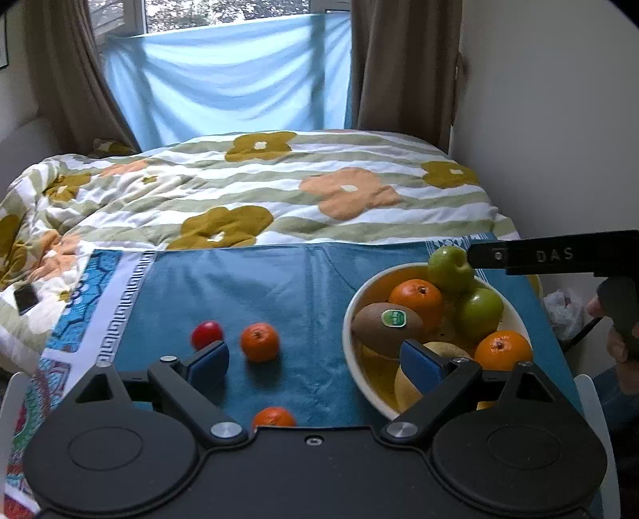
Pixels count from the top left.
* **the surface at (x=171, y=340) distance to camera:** 294mm
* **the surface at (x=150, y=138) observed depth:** 1362mm
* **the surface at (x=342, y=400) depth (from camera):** 248mm
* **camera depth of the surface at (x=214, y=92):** 1250mm
